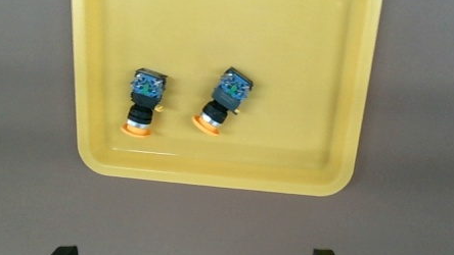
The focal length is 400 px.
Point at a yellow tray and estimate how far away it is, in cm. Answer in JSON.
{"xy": [181, 15], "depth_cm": 45.8}
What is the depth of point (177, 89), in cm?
48.2
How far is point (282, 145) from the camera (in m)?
0.490
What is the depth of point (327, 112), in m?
0.473
